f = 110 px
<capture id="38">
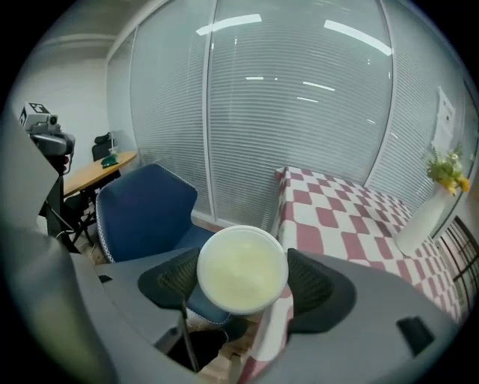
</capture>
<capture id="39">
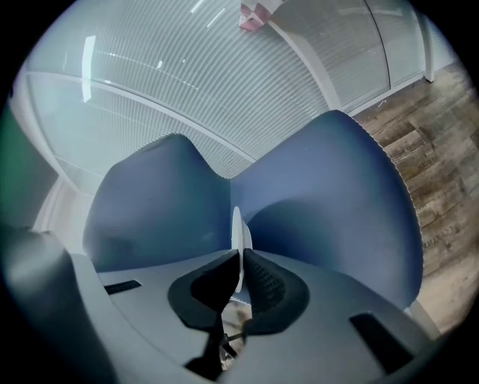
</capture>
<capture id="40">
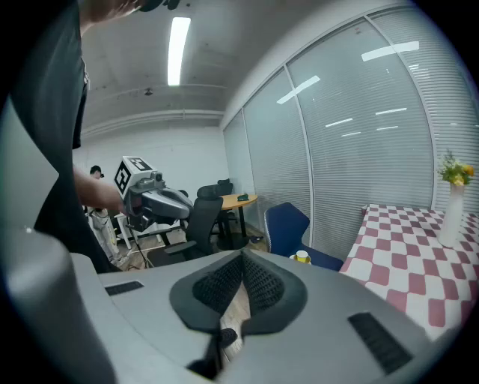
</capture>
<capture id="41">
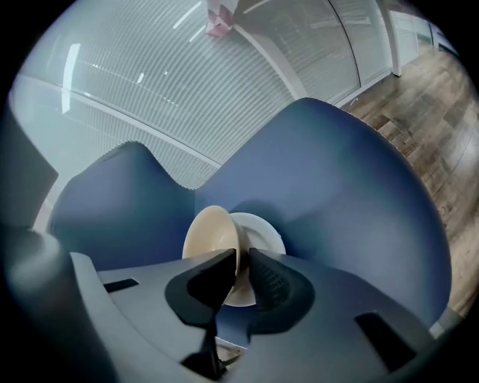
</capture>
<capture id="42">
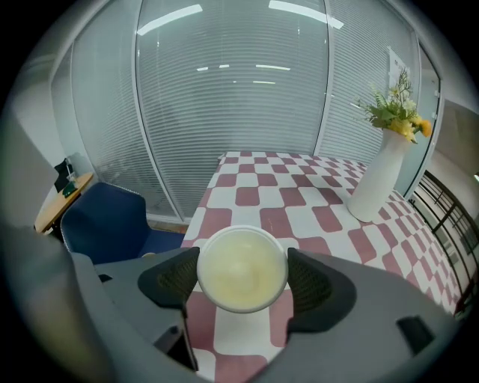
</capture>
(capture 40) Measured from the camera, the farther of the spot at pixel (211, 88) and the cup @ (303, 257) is the spot at pixel (211, 88).
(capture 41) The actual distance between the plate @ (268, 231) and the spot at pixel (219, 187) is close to 164mm.
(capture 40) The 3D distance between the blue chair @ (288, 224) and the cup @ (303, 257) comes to 258mm.
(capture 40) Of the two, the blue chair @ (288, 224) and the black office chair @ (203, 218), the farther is the black office chair.
